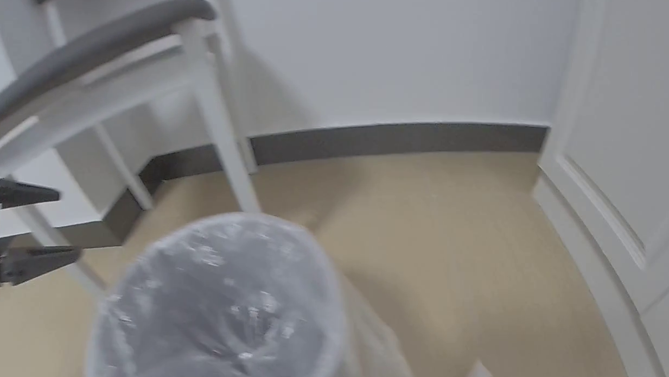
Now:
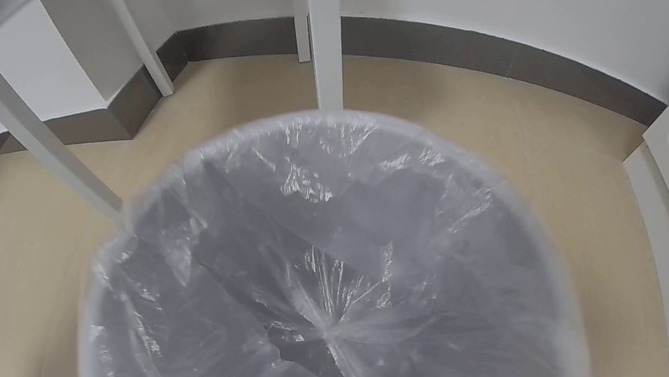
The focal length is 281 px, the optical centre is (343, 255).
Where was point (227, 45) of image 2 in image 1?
[192, 165]
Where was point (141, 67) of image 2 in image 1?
[125, 188]
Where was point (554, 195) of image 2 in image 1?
[459, 238]
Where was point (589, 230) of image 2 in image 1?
[498, 258]
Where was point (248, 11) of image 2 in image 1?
[205, 138]
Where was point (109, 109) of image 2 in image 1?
[103, 221]
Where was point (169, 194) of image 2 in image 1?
[139, 267]
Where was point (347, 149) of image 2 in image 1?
[229, 235]
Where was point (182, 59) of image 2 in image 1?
[158, 178]
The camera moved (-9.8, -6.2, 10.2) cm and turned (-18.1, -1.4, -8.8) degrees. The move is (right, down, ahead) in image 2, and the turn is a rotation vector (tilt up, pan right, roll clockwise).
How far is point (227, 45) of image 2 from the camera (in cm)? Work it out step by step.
Same point in image 1: (192, 165)
Lens distortion: too large to triangulate
Estimated depth ~ 54.6 cm
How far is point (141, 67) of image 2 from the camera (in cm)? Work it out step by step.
Same point in image 1: (125, 188)
Lens distortion: too large to triangulate
Estimated depth ~ 44.6 cm
